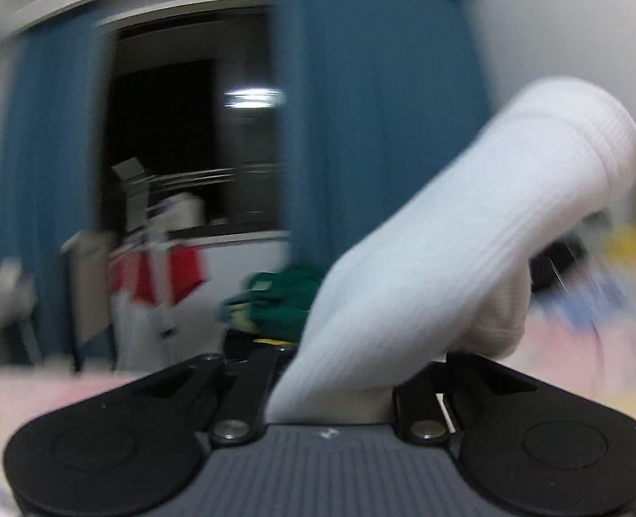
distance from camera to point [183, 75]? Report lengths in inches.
Around 68.6 in
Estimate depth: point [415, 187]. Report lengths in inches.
Around 65.9 in
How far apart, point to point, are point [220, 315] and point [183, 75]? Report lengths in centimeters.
Around 147.0 cm
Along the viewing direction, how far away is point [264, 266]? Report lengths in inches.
Around 65.7 in
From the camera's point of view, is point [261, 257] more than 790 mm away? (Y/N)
Y
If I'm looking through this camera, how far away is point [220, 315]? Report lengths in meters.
Around 1.424 m
